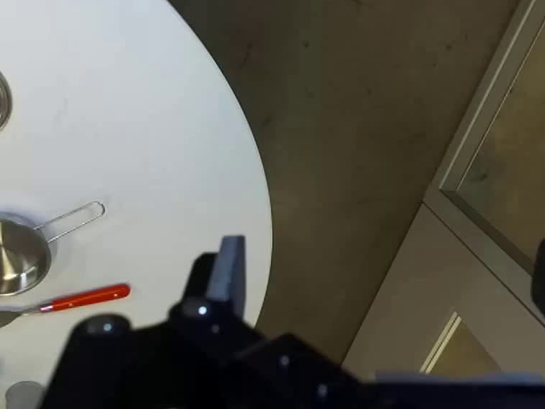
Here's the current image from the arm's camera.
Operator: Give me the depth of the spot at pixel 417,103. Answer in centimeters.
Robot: ~132.3 cm
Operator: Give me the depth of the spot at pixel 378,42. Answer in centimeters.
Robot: ~122.8 cm
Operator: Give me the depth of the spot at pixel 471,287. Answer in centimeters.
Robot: ~121.5 cm
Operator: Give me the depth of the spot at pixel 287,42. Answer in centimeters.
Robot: ~118.2 cm
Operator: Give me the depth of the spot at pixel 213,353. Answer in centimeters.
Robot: ~10.2 cm
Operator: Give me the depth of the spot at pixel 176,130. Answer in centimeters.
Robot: ~52.9 cm
